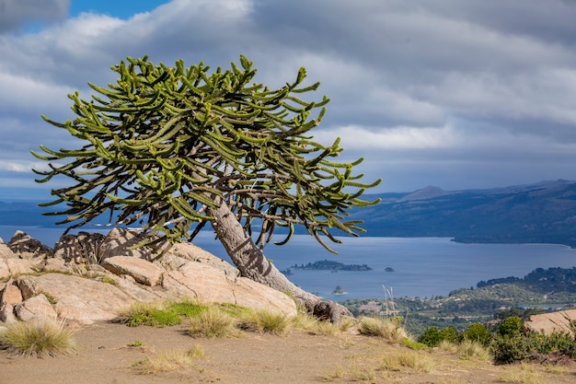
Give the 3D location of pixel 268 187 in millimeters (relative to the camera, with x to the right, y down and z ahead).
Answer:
(-684, -159, 21219)

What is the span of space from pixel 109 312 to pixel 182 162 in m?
4.44

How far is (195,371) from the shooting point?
10.8 meters

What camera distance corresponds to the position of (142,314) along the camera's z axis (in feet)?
46.1

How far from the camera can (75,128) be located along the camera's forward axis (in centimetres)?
1830

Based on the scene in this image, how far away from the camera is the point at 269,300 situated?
1705 centimetres

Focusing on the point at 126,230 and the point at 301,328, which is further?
the point at 126,230

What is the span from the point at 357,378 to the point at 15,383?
5.74 meters

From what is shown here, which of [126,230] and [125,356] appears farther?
[126,230]

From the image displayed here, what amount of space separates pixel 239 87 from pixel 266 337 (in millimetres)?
7891

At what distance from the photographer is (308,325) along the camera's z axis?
50.2 ft

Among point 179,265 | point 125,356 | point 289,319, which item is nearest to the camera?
point 125,356

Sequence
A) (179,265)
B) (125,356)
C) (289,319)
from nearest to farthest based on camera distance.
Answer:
1. (125,356)
2. (289,319)
3. (179,265)

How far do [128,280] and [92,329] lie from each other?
256 cm

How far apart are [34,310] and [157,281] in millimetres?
3652

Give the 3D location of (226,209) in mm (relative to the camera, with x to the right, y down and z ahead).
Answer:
(-1992, 569, 19969)

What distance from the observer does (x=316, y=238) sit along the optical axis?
20.1 metres

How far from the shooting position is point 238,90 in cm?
1848

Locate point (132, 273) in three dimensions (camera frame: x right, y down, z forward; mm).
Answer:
(-4072, 2151, 16109)

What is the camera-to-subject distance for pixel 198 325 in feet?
43.6

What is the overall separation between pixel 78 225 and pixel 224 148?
5.70 meters

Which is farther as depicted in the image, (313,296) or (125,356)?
(313,296)

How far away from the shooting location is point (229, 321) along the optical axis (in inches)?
534
